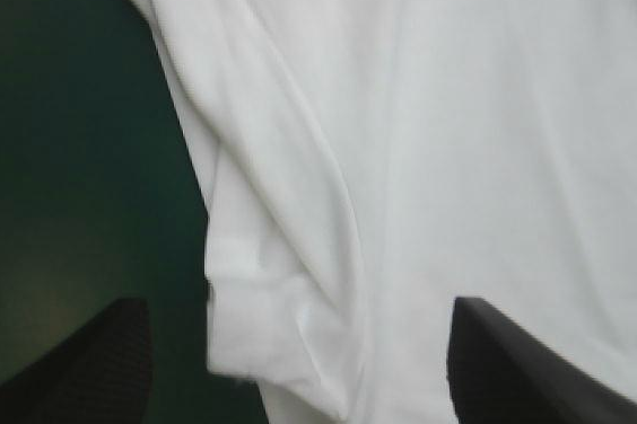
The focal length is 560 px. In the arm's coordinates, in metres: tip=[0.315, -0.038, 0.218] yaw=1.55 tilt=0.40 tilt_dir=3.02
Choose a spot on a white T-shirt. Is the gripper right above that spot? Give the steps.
White T-shirt: pixel (421, 126)
Going straight down, the gripper lands at: (291, 270)
Error right in the picture ≈ 0.062 m
Error up in the picture ≈ 0.062 m
Picture right, in the arm's axes = (cos(yaw), sin(yaw)) = (cos(1.55), sin(1.55)) = (0.021, 1.000)
Picture up, in the arm's axes = (-sin(yaw), cos(yaw)) = (-1.000, 0.021)
Move = error right · picture right + error up · picture up = 0.062 · (0.021, 1.000) + 0.062 · (-1.000, 0.021) = (-0.061, 0.063) m
New position = tip + move = (0.315, -0.038) + (-0.061, 0.063) = (0.254, 0.025) m
Length of the move = √((-0.061)² + 0.063²) = 0.088 m
Lined up (within 0.02 m)? 0.088 ≥ 0.02, so no
